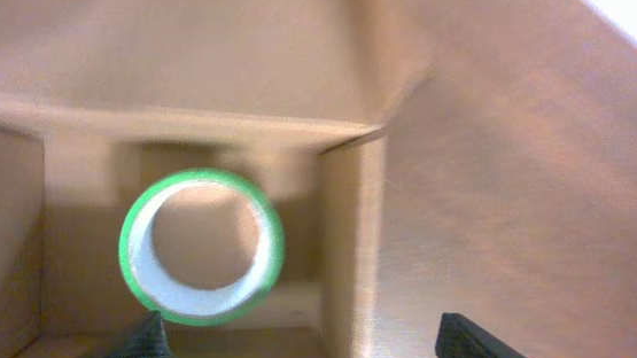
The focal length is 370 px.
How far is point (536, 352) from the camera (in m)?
0.33
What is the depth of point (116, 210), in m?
0.25
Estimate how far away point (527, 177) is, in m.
0.32
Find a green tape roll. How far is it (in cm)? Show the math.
Position in the image: (191, 305)
Edges: (144, 304), (259, 189)
Size in pixels = sqrt((259 - 144)^2 + (304 - 189)^2) = 163 px
Physical size ≈ 9.6 cm
Depth = focal length * physical size / size in pixels = 370 * 9.6 / 163 = 21.8 cm
